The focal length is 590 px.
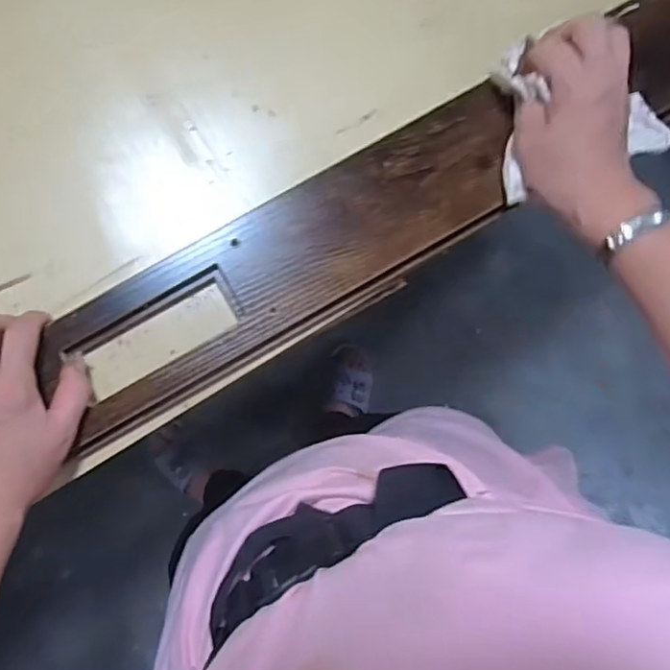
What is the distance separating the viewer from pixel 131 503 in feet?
3.998

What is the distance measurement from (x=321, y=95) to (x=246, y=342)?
20.0cm

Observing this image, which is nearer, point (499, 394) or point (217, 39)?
point (217, 39)

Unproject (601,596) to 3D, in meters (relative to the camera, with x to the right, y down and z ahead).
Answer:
(0.084, 0.085, 0.214)

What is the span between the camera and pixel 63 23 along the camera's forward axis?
42.1cm

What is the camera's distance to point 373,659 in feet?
0.734

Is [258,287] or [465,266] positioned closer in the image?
[258,287]

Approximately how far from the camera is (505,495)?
1.253 feet

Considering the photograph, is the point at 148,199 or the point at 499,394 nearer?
the point at 148,199

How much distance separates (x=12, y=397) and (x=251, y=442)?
2.891 ft

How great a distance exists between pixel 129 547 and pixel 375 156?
1.077 m

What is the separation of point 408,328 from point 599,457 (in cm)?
51.1

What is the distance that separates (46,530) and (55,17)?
1.081 metres

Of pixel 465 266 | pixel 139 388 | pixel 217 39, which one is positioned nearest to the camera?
pixel 139 388

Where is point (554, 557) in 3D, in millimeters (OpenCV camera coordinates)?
(78, 81, 238)

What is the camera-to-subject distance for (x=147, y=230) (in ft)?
1.396

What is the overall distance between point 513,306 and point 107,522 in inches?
39.20

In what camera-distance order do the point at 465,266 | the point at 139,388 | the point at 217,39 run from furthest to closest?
the point at 465,266 > the point at 217,39 > the point at 139,388

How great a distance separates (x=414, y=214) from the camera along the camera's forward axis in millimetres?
444

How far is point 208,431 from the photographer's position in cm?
120.5

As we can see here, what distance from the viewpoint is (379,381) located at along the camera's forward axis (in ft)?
4.559

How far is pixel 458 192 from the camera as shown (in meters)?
0.448

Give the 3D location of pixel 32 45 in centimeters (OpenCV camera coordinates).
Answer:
(-23.3, -22.3, 41.5)
